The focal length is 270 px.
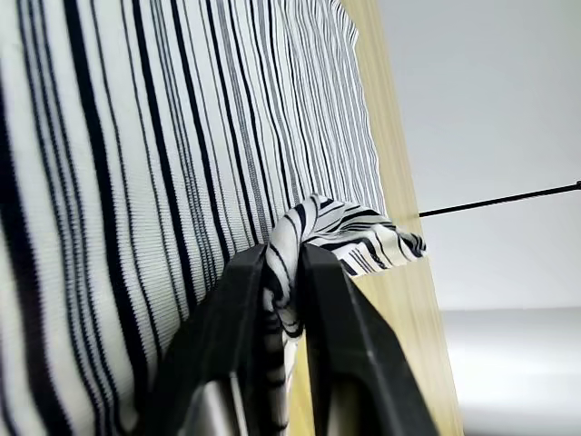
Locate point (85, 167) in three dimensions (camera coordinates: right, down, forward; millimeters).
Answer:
(-50, -16, 67)

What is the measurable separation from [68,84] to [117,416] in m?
0.081

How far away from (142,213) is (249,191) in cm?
4.9

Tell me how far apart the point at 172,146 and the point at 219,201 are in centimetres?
2.4

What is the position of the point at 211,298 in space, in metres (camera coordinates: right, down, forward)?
(-0.020, 0.016, 0.070)

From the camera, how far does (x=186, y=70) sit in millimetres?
99

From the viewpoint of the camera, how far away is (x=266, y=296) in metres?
0.082

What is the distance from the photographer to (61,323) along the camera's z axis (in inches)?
2.32

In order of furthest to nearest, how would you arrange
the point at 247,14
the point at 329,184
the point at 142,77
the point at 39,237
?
the point at 329,184, the point at 247,14, the point at 142,77, the point at 39,237

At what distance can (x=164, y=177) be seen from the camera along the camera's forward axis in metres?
0.084

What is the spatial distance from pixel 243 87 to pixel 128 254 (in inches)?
3.71

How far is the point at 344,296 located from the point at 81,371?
0.061 m

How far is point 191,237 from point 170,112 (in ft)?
0.137

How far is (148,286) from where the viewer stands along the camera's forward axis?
7.5 centimetres

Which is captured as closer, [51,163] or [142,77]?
[51,163]

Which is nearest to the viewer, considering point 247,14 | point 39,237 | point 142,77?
point 39,237

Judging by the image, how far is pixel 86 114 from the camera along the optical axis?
0.069m

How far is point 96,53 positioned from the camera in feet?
0.241

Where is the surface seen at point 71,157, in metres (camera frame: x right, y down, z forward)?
(-0.052, -0.018, 0.065)

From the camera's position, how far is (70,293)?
0.200 ft

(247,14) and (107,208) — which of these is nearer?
(107,208)

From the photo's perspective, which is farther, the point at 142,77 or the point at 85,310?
the point at 142,77

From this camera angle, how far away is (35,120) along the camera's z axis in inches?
2.36
